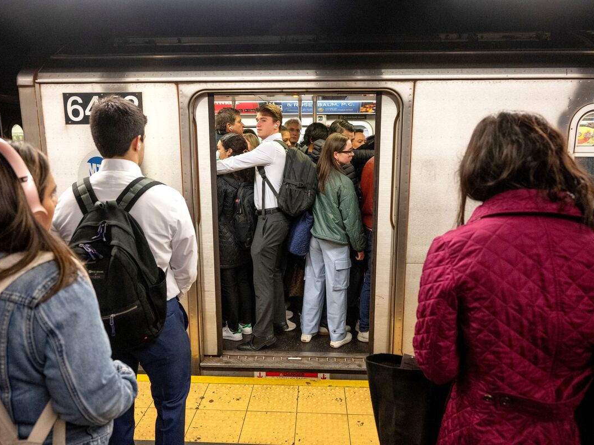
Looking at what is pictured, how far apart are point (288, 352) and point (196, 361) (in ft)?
2.65

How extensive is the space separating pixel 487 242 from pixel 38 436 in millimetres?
1356

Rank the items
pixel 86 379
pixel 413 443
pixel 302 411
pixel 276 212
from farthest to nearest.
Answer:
pixel 276 212, pixel 302 411, pixel 413 443, pixel 86 379

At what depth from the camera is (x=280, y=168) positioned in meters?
3.57

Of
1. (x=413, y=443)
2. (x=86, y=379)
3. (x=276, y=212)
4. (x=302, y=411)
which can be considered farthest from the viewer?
(x=276, y=212)

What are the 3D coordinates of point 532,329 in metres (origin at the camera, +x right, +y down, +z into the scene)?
(0.68, 0.31, 1.15)

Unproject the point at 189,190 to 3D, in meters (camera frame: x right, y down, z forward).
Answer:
(-0.84, -0.25, 3.09)

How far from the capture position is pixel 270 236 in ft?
11.7

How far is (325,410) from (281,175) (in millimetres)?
1968

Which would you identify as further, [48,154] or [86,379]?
[48,154]

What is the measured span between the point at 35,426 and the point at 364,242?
9.71 ft

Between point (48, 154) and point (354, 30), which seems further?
point (354, 30)

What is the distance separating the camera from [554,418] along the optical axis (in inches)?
47.1

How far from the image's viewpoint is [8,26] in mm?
4197

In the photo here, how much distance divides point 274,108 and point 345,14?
1.15 m

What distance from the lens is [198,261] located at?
323cm

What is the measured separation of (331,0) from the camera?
3615 mm

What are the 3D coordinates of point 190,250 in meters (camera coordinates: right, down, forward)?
(-0.54, 0.14, 2.00)

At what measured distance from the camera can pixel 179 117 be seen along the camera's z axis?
300cm

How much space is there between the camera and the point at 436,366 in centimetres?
127

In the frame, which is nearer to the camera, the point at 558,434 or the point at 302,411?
the point at 558,434

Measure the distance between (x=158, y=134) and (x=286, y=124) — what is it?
2.39 metres

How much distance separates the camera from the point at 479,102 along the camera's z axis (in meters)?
2.91
